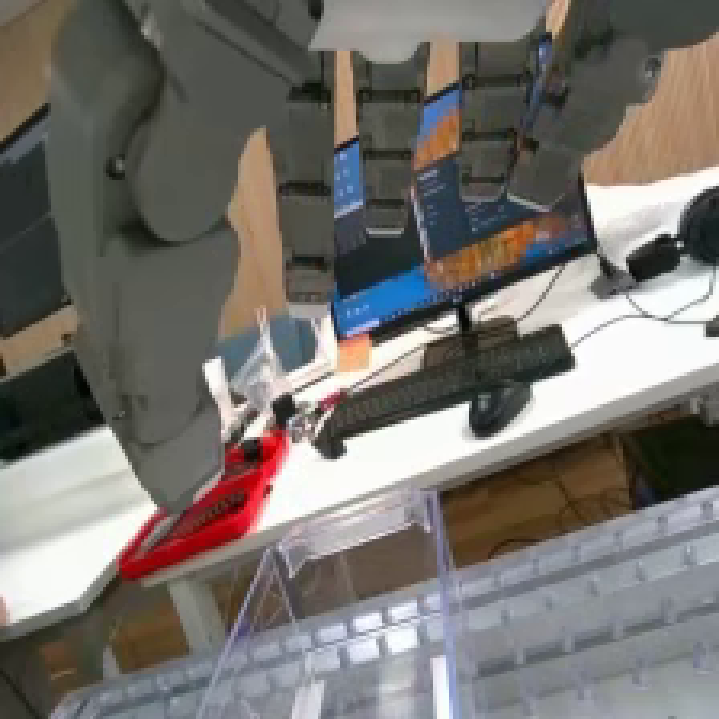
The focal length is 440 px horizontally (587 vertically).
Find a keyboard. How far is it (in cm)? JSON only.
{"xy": [544, 354], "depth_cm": 70.9}
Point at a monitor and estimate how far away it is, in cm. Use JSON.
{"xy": [454, 251], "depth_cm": 90.9}
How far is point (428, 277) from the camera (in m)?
0.927
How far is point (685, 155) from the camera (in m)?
2.198
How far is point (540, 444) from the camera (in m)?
0.556
